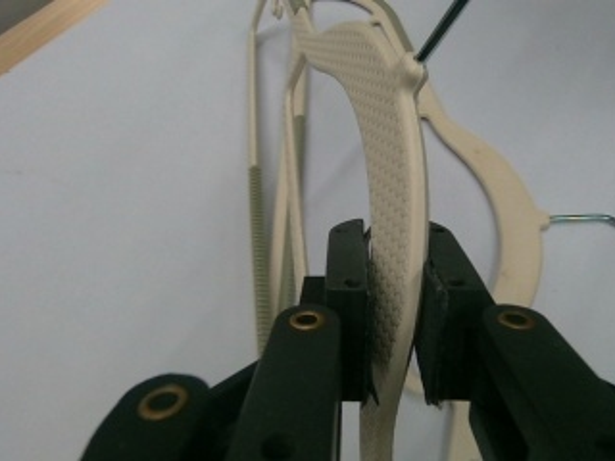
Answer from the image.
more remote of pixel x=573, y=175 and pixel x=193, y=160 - pixel x=193, y=160
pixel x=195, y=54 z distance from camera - 296mm
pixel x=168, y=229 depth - 225mm
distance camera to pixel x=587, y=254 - 176mm
